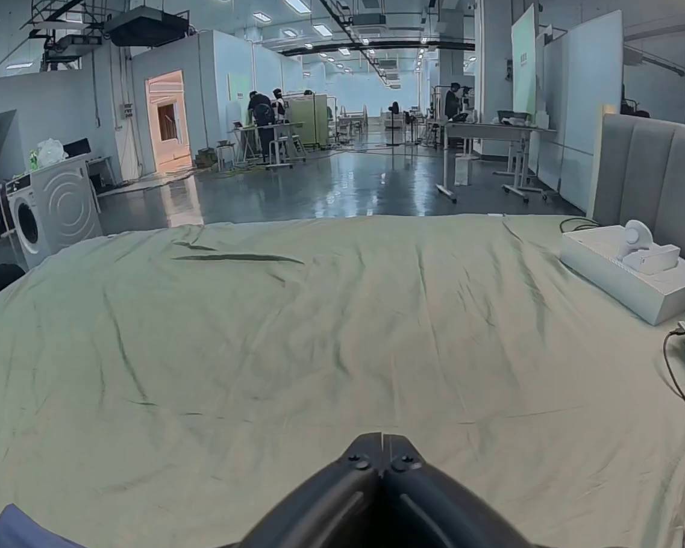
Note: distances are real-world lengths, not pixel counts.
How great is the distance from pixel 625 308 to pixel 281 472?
1.998ft

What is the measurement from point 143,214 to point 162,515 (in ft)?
14.76

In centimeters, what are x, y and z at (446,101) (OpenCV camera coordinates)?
(191.7, -336.1, 590.5)

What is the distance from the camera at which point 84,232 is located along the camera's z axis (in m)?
2.31

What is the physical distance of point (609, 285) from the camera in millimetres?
514

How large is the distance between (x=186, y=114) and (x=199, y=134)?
57.7 cm

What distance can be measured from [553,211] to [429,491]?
3286 mm

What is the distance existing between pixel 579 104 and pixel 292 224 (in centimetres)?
303.2

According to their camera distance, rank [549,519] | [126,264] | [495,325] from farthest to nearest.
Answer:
1. [126,264]
2. [495,325]
3. [549,519]

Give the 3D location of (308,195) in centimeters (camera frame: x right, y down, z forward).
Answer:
(-37.6, -85.9, 369.9)

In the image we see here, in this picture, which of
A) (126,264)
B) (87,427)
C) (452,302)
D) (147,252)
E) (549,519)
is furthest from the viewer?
(147,252)

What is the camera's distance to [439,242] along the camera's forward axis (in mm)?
789

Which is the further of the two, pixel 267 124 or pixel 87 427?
pixel 267 124

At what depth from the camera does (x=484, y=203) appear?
291.6 cm

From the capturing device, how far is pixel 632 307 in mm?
458

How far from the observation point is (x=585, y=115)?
2.30 metres

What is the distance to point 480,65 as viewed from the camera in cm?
469.9

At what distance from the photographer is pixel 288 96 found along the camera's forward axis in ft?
20.57

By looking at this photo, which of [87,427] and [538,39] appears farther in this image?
[538,39]

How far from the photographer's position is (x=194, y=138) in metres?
6.60

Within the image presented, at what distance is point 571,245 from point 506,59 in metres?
5.63

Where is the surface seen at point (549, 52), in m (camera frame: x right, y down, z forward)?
(2.205, -2.533, 2.838)

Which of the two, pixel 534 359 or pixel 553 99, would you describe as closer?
pixel 534 359
